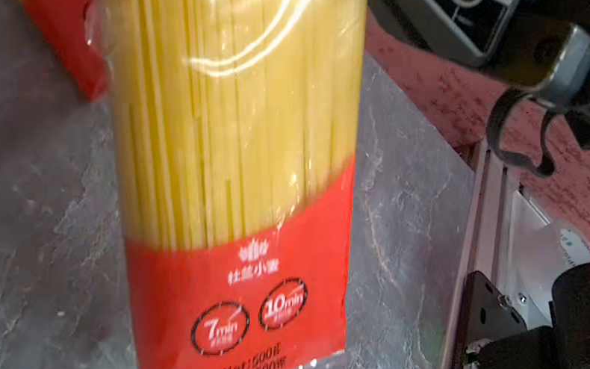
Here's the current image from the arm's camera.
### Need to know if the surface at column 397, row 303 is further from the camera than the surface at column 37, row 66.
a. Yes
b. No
a

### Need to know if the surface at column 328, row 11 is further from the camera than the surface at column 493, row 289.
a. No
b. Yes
a

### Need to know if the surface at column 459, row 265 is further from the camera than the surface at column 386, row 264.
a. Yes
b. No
a

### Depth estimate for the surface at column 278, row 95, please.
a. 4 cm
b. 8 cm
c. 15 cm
c

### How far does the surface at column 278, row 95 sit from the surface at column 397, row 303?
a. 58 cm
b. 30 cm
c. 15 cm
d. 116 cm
b

